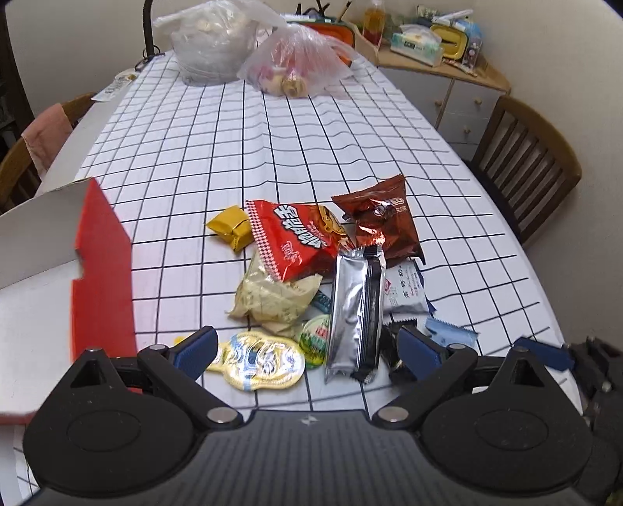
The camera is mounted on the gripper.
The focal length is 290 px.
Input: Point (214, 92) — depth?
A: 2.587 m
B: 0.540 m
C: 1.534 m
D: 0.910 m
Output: B: 0.540 m
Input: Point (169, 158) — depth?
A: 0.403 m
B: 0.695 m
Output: A: 0.403 m
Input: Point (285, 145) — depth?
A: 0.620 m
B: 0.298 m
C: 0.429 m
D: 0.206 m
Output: C: 0.429 m
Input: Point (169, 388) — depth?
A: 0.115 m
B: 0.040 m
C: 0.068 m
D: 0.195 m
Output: C: 0.068 m
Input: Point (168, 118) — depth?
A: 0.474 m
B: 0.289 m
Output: A: 0.474 m
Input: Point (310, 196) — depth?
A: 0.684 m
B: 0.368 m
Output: B: 0.368 m
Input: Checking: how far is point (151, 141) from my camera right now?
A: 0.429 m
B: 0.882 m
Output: A: 0.429 m
